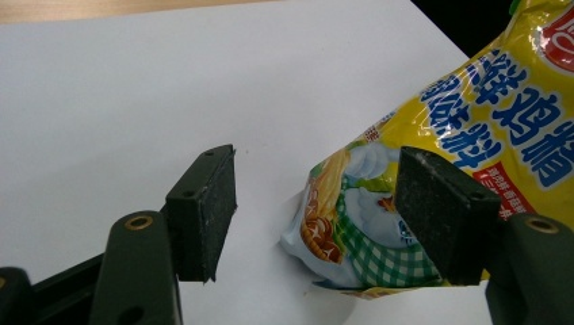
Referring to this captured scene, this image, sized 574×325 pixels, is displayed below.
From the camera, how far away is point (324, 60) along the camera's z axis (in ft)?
1.130

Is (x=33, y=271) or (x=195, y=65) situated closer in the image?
(x=33, y=271)

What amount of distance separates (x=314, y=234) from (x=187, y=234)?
10.7 centimetres

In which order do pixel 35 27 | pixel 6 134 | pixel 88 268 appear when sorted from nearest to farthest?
pixel 88 268
pixel 6 134
pixel 35 27

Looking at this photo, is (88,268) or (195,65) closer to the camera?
(88,268)

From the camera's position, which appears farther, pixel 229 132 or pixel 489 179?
pixel 229 132

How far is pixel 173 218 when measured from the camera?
73 millimetres

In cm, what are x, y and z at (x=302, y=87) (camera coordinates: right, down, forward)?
(1.6, -7.8, 30.3)

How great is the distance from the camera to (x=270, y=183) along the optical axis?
0.226 meters

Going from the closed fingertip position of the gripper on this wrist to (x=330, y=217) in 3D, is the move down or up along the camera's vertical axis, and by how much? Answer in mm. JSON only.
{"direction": "down", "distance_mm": 29}

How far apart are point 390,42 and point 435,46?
0.397 ft

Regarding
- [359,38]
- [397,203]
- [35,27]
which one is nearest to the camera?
[397,203]

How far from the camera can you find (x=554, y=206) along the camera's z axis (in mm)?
105

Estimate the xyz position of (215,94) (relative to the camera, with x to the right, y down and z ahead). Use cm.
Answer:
(-6.0, -5.8, 24.9)

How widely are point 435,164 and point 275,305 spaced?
0.455 ft

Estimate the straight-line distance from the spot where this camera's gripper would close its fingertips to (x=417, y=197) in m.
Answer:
0.038

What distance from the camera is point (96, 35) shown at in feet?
0.756

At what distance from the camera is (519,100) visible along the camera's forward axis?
4.96 inches

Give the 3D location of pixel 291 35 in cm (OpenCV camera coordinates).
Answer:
(0.6, -14.8, 34.2)

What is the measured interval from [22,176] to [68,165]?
0.070 feet

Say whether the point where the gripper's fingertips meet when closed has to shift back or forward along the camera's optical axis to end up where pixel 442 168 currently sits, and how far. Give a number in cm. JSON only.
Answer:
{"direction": "back", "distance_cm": 2.7}

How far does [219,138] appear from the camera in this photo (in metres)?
0.228

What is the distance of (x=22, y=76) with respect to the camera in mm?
190

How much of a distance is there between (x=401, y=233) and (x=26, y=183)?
0.659ft

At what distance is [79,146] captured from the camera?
0.182 meters

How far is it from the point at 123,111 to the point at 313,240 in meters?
0.158

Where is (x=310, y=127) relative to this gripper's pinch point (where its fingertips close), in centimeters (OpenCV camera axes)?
(1.2, -3.4, 16.4)
